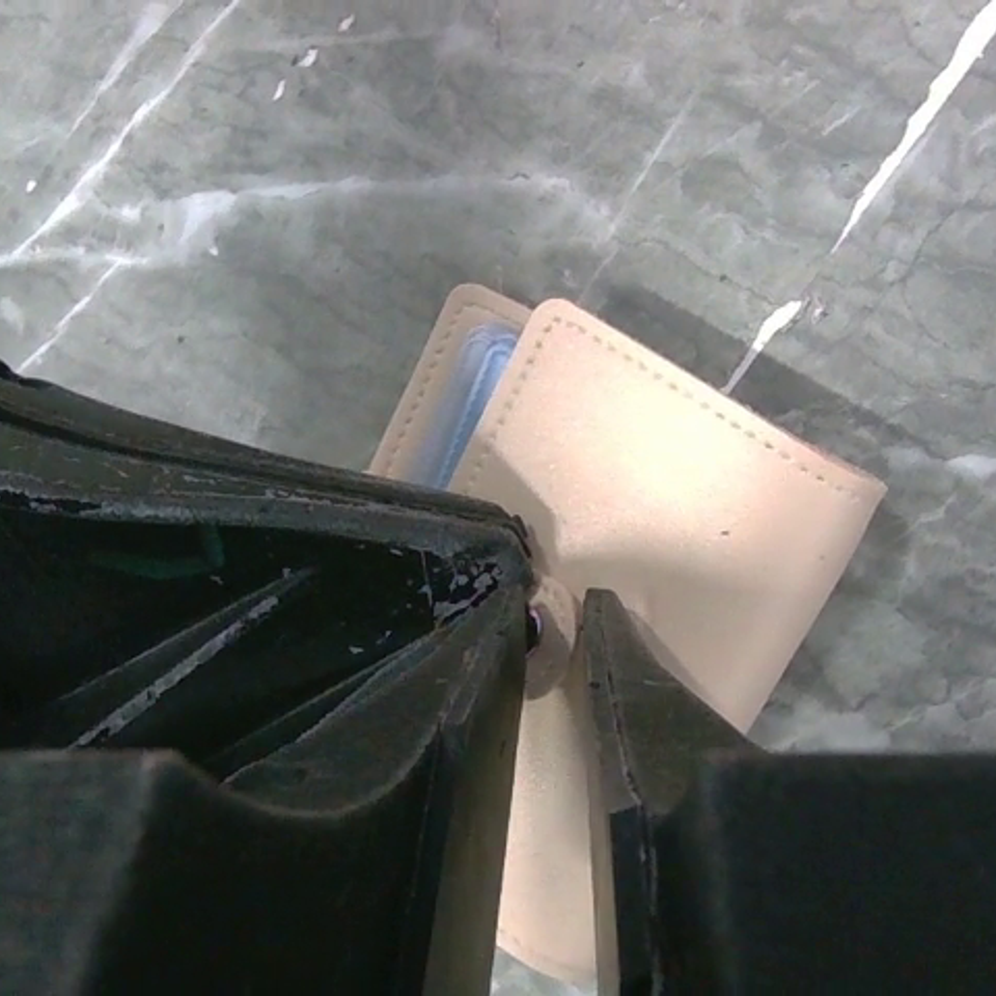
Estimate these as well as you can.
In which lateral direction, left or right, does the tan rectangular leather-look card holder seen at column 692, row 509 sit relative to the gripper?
Right!

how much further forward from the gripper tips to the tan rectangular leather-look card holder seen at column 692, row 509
I'd say 0.8 centimeters.

